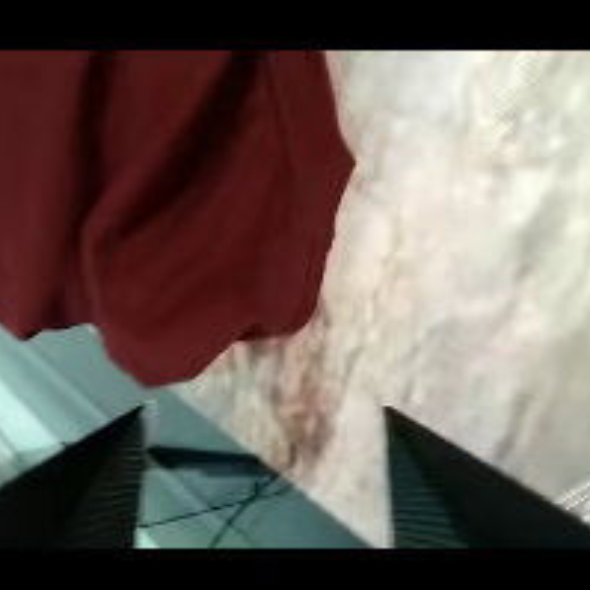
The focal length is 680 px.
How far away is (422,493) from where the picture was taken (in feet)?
0.439

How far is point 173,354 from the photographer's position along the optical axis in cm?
33.4

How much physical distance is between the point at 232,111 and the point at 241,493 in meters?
0.175

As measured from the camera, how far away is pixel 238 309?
304 millimetres

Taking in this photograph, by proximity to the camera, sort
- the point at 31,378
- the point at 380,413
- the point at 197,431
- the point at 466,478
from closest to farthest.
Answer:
the point at 466,478 < the point at 380,413 < the point at 197,431 < the point at 31,378

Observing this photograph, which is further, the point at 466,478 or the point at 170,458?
the point at 170,458

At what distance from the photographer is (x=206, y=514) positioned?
0.342 metres

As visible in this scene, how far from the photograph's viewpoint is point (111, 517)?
0.132 meters

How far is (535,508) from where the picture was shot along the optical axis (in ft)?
0.371

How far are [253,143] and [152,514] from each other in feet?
0.699

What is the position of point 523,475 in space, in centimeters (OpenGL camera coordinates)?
(7.0, -5.5, -20.9)

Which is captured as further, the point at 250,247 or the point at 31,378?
the point at 31,378

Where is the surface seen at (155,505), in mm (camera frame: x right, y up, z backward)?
(-78, -118, -371)

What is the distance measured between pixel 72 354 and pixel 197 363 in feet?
0.475

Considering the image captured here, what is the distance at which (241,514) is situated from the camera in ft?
1.053

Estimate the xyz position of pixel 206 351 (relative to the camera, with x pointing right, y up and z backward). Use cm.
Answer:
(-4.2, -2.7, -32.0)

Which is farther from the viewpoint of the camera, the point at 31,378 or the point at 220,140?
the point at 31,378

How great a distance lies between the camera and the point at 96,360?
412mm

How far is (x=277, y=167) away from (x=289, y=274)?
0.044 m

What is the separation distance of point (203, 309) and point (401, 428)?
18.3 centimetres

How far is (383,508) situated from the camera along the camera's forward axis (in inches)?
9.86

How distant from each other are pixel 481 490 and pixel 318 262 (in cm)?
15.5

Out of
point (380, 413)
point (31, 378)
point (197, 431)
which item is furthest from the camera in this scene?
point (31, 378)
